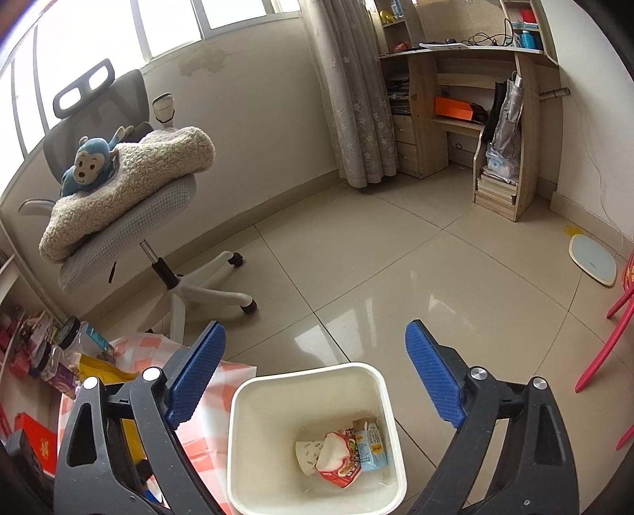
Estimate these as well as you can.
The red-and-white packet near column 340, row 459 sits 13.4 inches from the camera.
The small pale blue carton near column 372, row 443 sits 13.9 inches from the camera.
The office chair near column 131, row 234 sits 16.7 inches from the camera.
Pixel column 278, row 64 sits 37.9 inches from the camera.
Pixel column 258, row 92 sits 39.7 inches from the camera.
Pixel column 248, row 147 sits 44.8 inches from the camera.
